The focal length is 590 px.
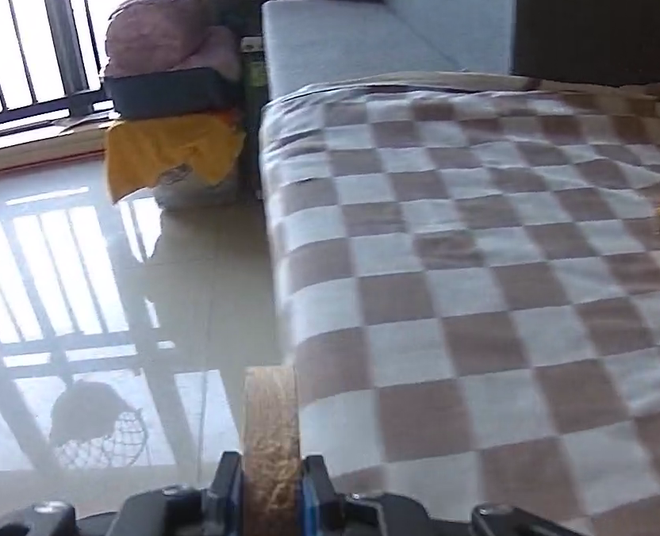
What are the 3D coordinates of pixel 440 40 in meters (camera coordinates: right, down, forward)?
(0.153, -0.310, 0.752)

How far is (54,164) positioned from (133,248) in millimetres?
792

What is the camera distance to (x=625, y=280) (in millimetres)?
314

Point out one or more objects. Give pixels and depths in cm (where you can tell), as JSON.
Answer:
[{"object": "checkered bed", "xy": [463, 286], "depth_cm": 30.9}, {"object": "cardboard tape ring", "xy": [270, 446]}]

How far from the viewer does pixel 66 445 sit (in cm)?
90.4

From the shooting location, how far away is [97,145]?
6.377ft

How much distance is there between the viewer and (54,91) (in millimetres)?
1896

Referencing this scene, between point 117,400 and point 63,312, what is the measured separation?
0.340m

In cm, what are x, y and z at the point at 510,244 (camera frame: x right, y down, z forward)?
(10.9, -1.5, 34.5)

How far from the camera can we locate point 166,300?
1231 mm

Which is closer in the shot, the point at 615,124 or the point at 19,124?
the point at 615,124

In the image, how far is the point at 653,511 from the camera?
19.0 cm

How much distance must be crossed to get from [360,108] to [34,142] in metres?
1.775

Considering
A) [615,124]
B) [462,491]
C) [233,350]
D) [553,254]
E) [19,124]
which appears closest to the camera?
[462,491]

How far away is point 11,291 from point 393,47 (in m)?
1.072

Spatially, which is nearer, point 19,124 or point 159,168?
point 159,168

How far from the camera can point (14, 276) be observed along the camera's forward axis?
4.425 feet

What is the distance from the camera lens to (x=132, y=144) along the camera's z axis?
1362mm
